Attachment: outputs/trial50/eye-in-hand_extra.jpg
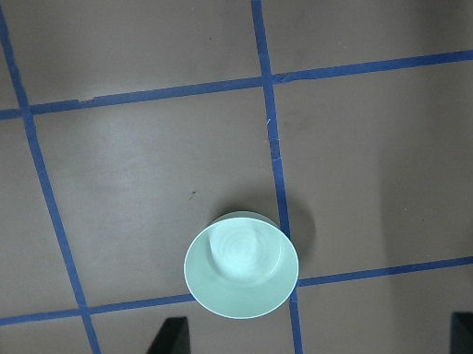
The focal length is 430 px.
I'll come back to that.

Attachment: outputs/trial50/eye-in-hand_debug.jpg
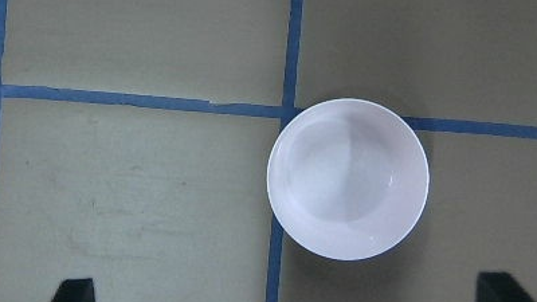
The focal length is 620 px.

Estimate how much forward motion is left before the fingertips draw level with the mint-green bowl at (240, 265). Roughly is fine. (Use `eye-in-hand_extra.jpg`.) 324 mm
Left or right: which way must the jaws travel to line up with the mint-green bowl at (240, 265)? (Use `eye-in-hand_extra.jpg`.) left
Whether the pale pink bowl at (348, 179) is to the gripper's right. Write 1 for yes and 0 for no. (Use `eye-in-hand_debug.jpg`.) 1
